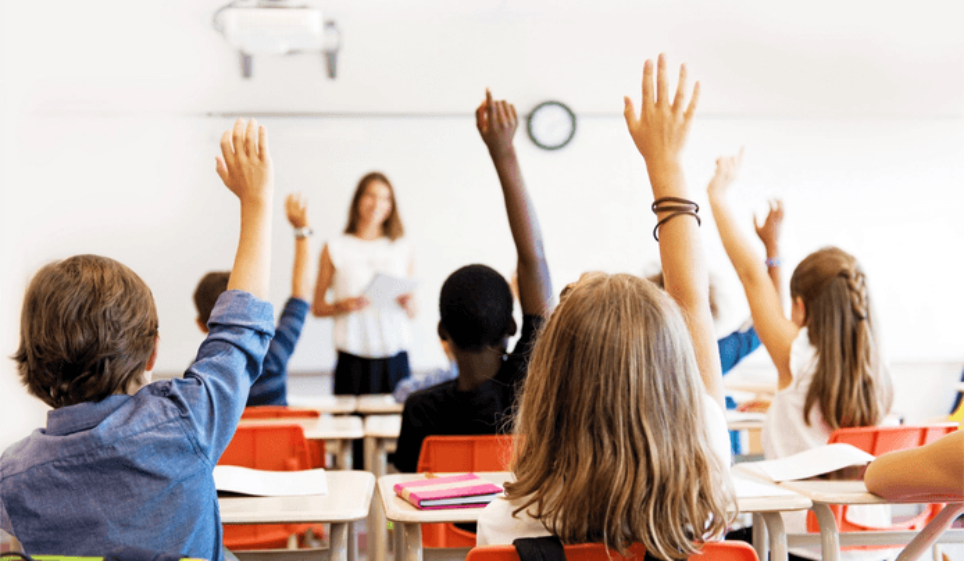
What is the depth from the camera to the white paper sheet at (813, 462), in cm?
167.8
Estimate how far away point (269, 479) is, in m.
1.605
